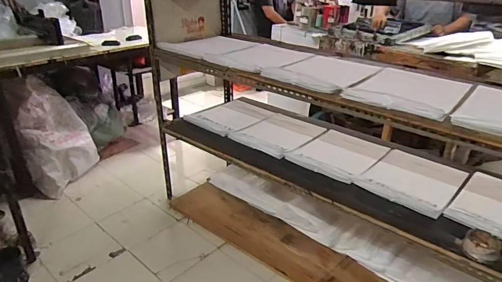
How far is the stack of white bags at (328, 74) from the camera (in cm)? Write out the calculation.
Opposite edges: (260, 74), (381, 67)
Real size: about 45.7 cm
Apparent size = sqrt((381 - 260)^2 + (74 - 67)^2) = 121 px
Focal length: about 370 px
Distance from the camera = focal length * real size / apparent size = 370 * 45.7 / 121 = 139.7 cm
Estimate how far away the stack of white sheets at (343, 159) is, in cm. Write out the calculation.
Opposite edges: (284, 157), (390, 149)
Real size: about 45.7 cm
Apparent size = sqrt((390 - 284)^2 + (157 - 149)^2) = 106 px
Distance from the camera = focal length * real size / apparent size = 370 * 45.7 / 106 = 159.5 cm
